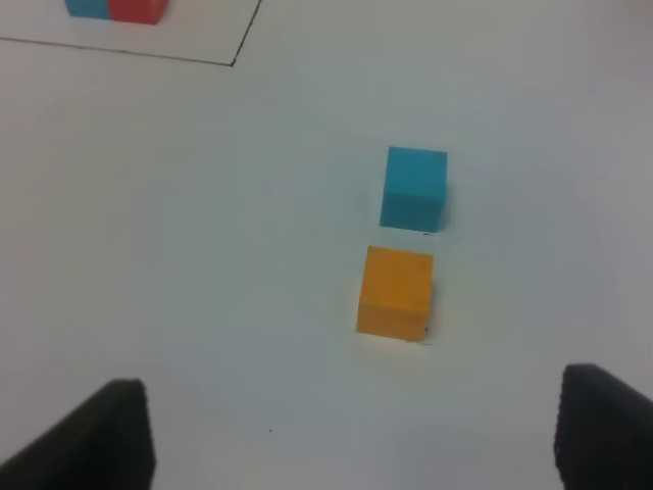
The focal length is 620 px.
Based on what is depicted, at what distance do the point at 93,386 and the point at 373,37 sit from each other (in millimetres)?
381

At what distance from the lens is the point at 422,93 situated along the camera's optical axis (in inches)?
20.36

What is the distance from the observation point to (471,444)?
339mm

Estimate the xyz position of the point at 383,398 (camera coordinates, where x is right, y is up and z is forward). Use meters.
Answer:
(0.031, -0.086, 0.351)

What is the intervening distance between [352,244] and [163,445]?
172 mm

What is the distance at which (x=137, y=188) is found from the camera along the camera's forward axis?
1.429 feet

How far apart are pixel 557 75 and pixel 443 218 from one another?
204 mm

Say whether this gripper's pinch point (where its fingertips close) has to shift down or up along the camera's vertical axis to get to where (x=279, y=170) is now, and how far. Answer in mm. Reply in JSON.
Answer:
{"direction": "up", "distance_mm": 85}

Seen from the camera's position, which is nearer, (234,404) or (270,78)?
(234,404)

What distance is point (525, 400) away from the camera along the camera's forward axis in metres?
0.36

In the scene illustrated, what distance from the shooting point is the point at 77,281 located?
386 millimetres

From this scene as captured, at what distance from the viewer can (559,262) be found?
1.368ft

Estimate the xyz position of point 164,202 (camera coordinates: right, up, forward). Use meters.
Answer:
(-0.113, 0.030, 0.429)

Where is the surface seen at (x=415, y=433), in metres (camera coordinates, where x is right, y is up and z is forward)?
(0.047, -0.102, 0.340)

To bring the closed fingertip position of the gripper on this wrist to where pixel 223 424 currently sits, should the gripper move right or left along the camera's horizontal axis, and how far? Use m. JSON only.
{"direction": "left", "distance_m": 0.059}

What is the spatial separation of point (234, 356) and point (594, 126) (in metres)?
0.34

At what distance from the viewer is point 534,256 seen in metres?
0.42

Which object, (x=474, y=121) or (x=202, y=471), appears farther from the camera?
(x=474, y=121)

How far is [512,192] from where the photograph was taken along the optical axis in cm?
45.4

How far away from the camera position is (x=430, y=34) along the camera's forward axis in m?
0.57

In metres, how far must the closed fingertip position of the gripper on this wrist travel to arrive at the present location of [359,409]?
0.23

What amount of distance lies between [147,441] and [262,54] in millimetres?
464

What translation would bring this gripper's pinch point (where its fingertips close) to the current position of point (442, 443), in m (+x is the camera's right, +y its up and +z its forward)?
(0.059, -0.077, 0.218)

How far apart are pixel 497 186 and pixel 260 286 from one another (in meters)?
0.19

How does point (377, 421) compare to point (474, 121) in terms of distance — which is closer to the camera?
point (377, 421)
